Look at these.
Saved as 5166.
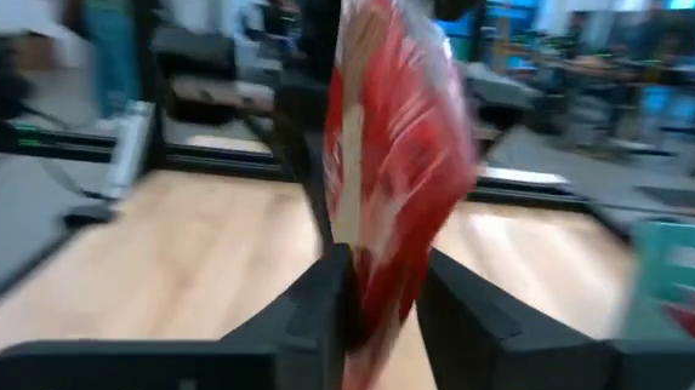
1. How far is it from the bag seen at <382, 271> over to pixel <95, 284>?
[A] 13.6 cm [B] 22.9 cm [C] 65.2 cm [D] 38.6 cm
[D] 38.6 cm
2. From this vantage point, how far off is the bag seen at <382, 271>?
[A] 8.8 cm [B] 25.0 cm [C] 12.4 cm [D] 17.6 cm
[A] 8.8 cm
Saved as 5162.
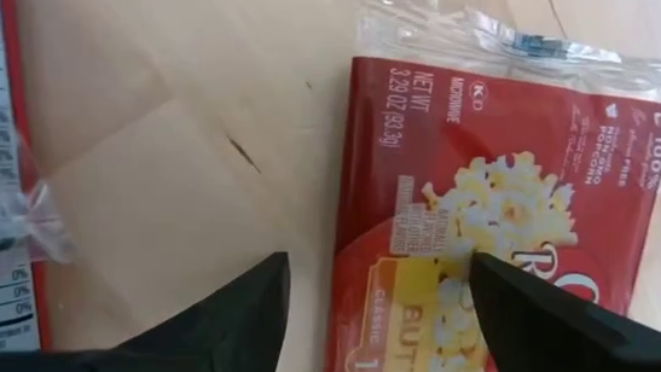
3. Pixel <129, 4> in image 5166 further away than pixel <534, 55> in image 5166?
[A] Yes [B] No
[B] No
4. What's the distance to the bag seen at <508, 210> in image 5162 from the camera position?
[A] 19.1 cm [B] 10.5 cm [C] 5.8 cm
[B] 10.5 cm
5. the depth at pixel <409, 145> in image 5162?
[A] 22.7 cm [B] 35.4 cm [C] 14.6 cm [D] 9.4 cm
[D] 9.4 cm
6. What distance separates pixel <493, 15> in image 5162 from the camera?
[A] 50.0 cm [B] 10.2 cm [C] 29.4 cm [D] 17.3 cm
[B] 10.2 cm
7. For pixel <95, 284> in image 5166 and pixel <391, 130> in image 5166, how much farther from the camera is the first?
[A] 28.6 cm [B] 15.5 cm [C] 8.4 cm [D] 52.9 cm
[A] 28.6 cm
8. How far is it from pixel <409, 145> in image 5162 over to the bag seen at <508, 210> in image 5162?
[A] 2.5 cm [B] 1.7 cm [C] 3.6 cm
[C] 3.6 cm
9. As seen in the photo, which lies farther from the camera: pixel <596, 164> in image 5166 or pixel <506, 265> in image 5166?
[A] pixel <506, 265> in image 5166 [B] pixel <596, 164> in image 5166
[B] pixel <596, 164> in image 5166
